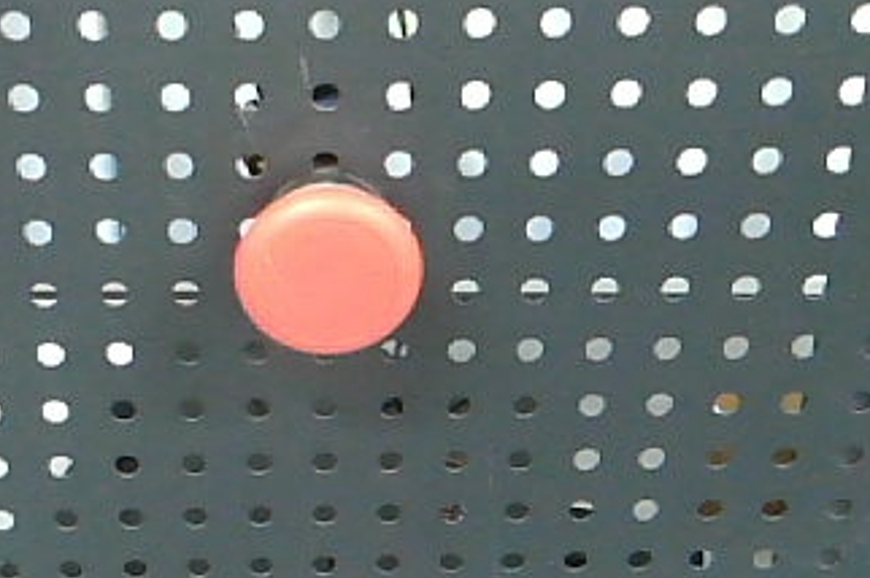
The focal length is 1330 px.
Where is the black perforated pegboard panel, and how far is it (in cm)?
(41, 290), 29.8 cm
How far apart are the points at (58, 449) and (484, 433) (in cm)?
10.2
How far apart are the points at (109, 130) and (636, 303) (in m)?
0.124
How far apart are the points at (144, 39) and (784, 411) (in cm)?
17.5
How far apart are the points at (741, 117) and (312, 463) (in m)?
0.127
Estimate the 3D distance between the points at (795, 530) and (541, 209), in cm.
11.6
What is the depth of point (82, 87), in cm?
27.7
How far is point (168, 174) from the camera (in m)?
0.287
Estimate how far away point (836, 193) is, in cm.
29.3
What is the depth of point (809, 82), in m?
0.280
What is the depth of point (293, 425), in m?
0.316
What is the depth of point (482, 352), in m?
0.306
